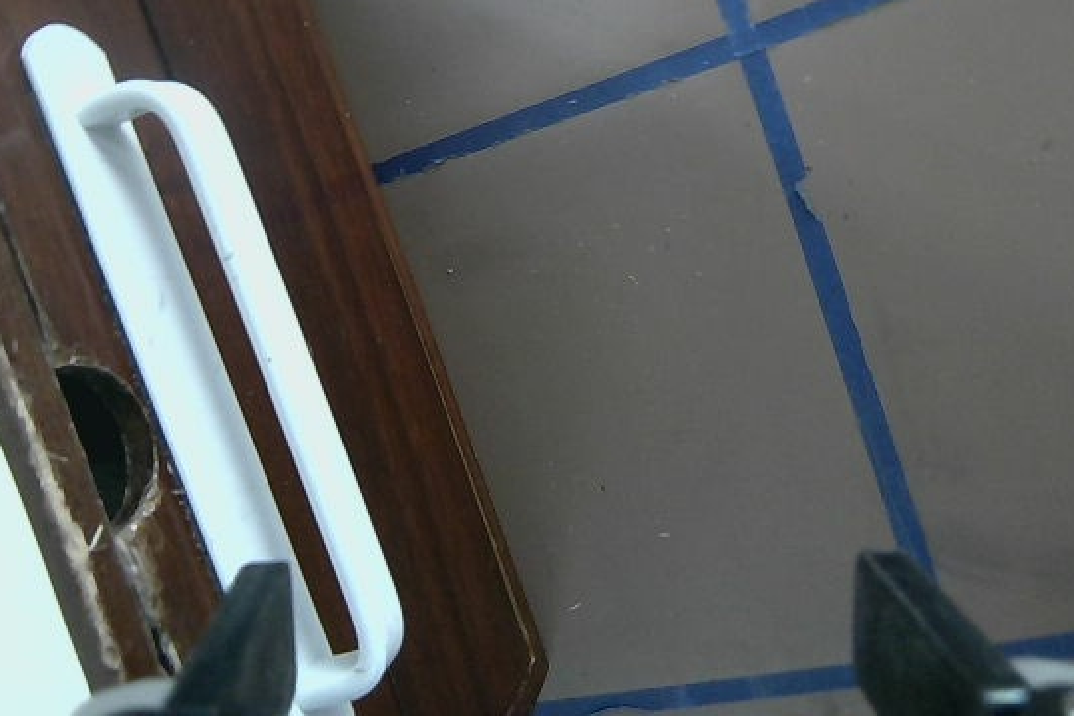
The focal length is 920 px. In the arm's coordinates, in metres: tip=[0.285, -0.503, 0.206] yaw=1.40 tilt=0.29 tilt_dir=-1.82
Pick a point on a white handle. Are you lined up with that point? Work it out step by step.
White handle: pixel (90, 110)
Going straight down, the gripper lands at: (688, 346)
Gap right in the picture: about -0.129 m
Gap up in the picture: about 0.087 m
Picture right, in the arm's axes = (cos(yaw), sin(yaw)) = (cos(1.40), sin(1.40)) = (0.170, 0.985)
Picture up, in the arm's axes = (-sin(yaw), cos(yaw)) = (-0.985, 0.170)
Move = gap right * picture right + gap up * picture up = -0.129 * (0.170, 0.985) + 0.087 * (-0.985, 0.170) = (-0.108, -0.112) m
New position = tip + move = (0.285, -0.503) + (-0.108, -0.112) = (0.177, -0.615) m
Length of the move = sqrt((-0.108)^2 + (-0.112)^2) = 0.156 m
Lined up (within 0.02 m)? 0.156 >= 0.02, so no
